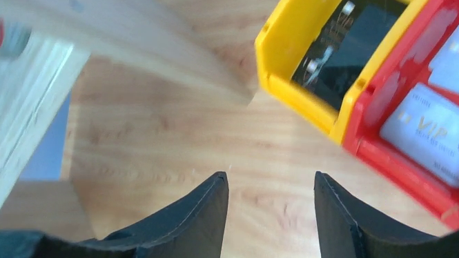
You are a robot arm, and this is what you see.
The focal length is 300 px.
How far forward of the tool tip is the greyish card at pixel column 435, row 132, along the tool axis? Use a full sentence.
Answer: The forward distance from the fingertips along the gripper's pointing direction to the greyish card at pixel column 435, row 132 is 10.3 cm.
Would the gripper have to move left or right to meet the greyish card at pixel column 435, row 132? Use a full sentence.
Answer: The lateral correction needed for the greyish card at pixel column 435, row 132 is to the right.
